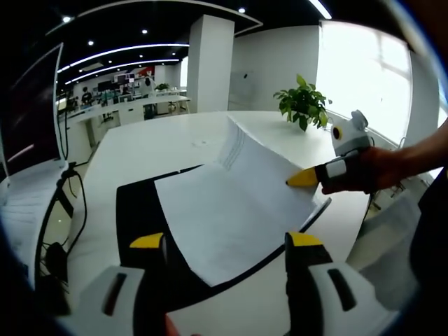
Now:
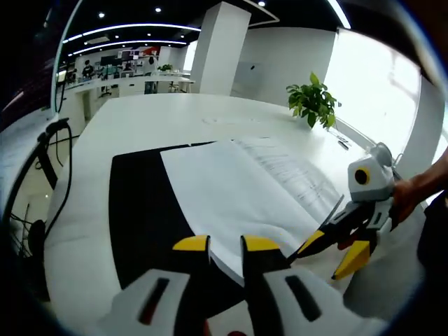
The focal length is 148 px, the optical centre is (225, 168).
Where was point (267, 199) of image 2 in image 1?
[244, 214]
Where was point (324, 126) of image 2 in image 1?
[318, 126]
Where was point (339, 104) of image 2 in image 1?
[330, 101]
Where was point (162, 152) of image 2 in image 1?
[155, 181]
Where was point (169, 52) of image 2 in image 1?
[163, 70]
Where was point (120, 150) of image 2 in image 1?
[122, 182]
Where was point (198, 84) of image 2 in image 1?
[195, 101]
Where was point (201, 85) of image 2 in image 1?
[198, 101]
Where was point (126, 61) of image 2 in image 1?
[123, 84]
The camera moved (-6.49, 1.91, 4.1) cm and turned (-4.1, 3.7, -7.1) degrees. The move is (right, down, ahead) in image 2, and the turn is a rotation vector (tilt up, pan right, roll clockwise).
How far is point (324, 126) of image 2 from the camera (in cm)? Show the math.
Match in image 1: (318, 126)
Lens distortion: too large to triangulate
Depth ≈ 86.2 cm
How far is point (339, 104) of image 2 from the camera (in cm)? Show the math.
Match in image 1: (330, 101)
Lens distortion: too large to triangulate
Depth ≈ 72.7 cm
